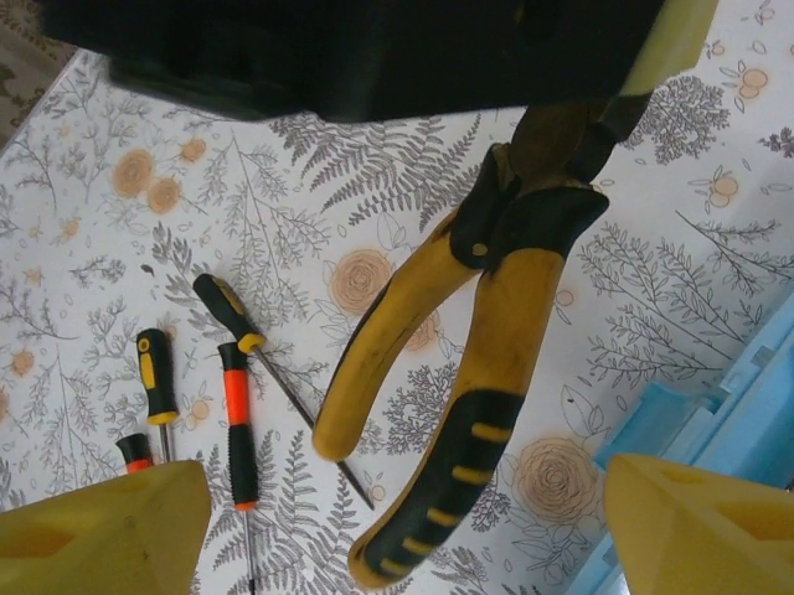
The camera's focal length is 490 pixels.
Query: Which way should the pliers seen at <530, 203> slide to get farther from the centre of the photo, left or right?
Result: right
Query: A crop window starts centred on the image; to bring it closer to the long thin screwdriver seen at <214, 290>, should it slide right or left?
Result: left
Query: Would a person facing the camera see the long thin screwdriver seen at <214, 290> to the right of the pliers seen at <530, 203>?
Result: yes
